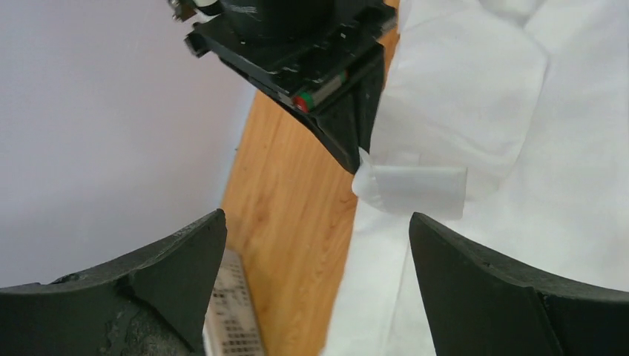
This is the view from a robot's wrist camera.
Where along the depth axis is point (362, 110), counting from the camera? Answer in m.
Around 0.187 m
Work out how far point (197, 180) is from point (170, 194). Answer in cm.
Around 6.2 cm
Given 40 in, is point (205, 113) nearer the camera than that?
Yes
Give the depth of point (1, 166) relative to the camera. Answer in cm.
Around 49.3 cm
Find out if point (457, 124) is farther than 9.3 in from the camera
Yes
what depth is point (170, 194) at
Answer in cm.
Around 66.4 cm
